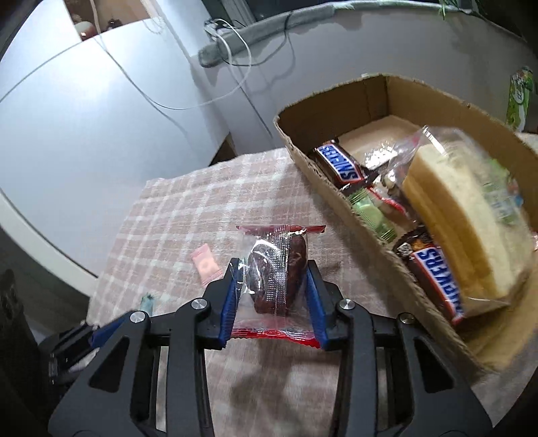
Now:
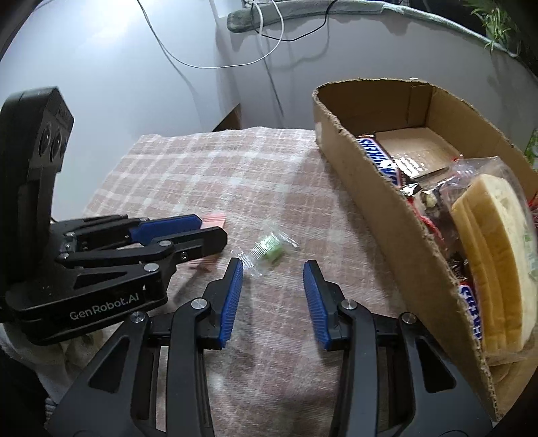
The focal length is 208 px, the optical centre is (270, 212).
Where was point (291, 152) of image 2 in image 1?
[273, 171]
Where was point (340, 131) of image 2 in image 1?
[293, 150]
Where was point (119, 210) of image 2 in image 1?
[140, 248]
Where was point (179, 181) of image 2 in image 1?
[186, 215]
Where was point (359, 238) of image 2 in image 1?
[334, 229]
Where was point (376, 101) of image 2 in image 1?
[334, 107]
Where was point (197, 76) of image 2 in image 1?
[184, 117]
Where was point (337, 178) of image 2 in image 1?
[311, 185]
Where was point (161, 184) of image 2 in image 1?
[172, 220]
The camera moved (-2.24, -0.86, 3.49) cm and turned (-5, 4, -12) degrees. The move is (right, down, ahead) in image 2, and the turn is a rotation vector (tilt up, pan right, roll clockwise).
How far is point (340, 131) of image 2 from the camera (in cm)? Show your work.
In image 1: (293, 150)
Lens distortion: too large to triangulate
Depth by eye ≈ 10.5 cm
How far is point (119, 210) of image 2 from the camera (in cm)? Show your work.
In image 1: (140, 248)
Lens distortion: too large to triangulate
Depth by eye ≈ 20.1 cm
